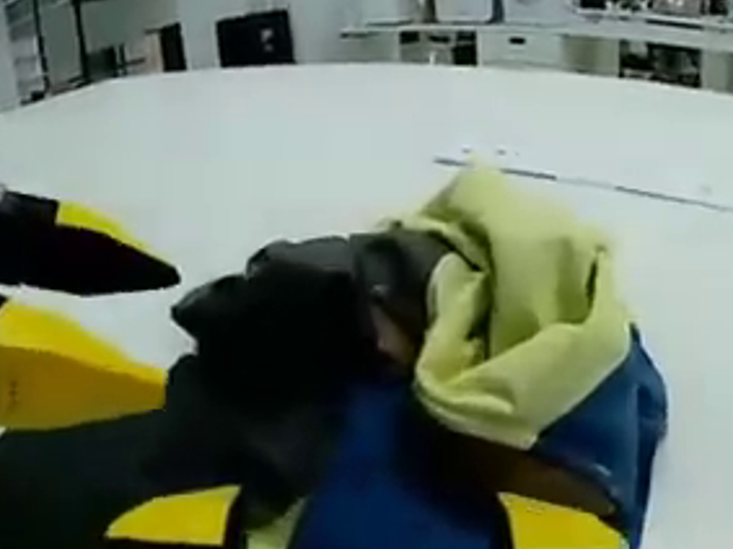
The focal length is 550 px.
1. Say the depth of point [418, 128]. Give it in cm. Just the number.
61.5
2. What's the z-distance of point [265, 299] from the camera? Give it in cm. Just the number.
20.0
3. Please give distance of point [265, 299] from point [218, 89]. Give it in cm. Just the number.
100.2
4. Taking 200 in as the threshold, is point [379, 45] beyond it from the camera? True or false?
false
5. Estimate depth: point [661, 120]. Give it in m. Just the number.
0.612
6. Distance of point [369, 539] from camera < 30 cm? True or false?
true
